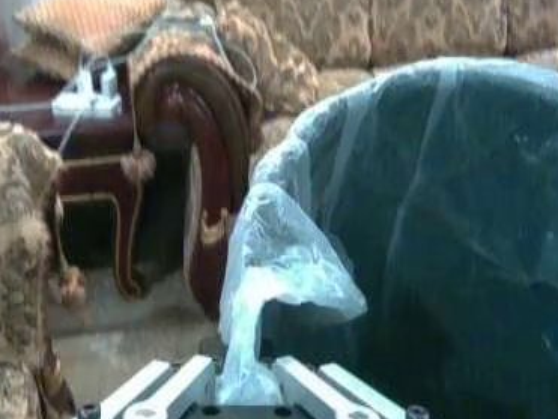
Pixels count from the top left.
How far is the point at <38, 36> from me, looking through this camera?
Roughly 1.63 metres
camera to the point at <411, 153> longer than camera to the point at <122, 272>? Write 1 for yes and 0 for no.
0
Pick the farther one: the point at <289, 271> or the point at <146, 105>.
The point at <146, 105>
